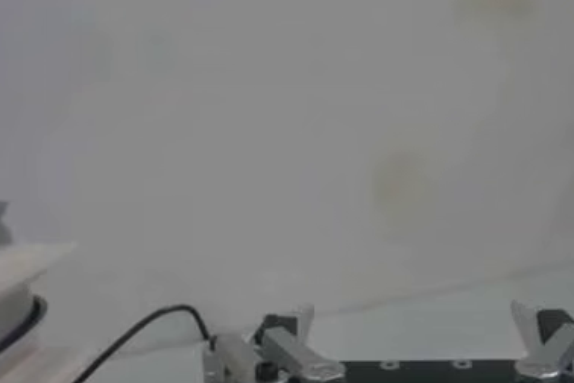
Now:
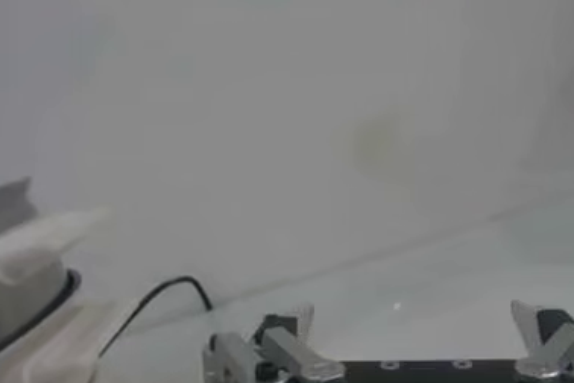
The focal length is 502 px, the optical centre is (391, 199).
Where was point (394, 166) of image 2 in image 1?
[412, 211]
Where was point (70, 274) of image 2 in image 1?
[37, 301]
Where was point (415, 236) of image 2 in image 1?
[429, 287]
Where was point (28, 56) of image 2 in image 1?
[52, 67]
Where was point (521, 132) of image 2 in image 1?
[554, 188]
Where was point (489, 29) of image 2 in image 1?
[528, 75]
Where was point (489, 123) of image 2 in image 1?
[520, 175]
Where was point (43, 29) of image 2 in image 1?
[69, 41]
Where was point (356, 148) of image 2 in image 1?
[373, 188]
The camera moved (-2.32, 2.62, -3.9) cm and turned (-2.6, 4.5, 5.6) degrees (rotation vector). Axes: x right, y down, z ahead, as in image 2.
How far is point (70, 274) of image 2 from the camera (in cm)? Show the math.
Same point in image 1: (37, 301)
Lens distortion: small
With the camera's turn undone = (37, 301) rotated by (2.6, -4.5, -5.6) degrees = (-10, 321)
Disparity in x = -10 − 70 = -80 px
Pixels from centre = -10 − 391 = -401 px
Depth = (focal length × move right − pixels from centre × move ahead) ÷ disparity = (502 × (-2.32) − (-401) × (-3.9)) ÷ (-80) = (-1164.64 − 1563.9) ÷ (-80) = -2728.54 ÷ (-80) = 34.1 cm
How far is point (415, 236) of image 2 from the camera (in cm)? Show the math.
Same point in image 1: (429, 287)
Lens distortion: small
With the camera's turn undone = (429, 287) rotated by (2.6, -4.5, -5.6) degrees = (397, 261)
Disparity in y = 261 − 236 = 25 px
Pixels from centre = 261 − 199 = 62 px
Depth = (focal length × move down − pixels from centre × move ahead) ÷ disparity = (502 × 2.62 − 62 × (-3.9)) ÷ 25 = (1315.24 − (-241.8)) ÷ 25 = 1557.04 ÷ 25 = 62.3 cm
